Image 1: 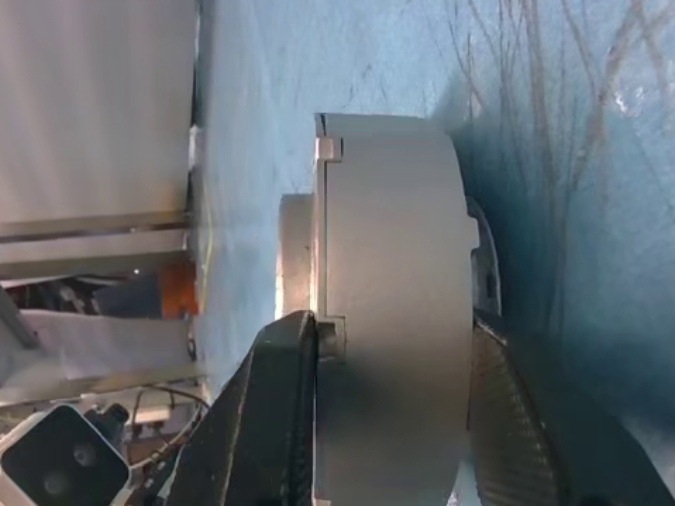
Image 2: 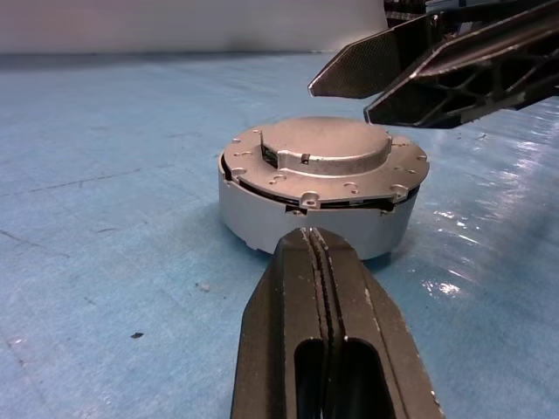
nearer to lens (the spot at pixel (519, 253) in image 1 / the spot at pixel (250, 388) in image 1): spot at pixel (250, 388) in image 1
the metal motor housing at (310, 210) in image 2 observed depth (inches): 4.9
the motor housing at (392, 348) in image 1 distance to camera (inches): 3.5
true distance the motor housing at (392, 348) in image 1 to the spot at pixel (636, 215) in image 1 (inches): 1.7
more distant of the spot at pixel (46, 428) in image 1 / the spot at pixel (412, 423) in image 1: spot at pixel (46, 428) in image 1
